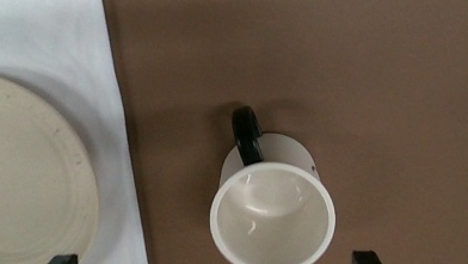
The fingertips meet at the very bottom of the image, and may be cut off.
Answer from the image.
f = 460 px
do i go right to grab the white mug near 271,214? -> yes
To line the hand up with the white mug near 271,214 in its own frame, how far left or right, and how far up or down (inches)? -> right by 1.5, down by 3.4
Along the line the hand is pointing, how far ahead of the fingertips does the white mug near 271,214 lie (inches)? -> 10.4
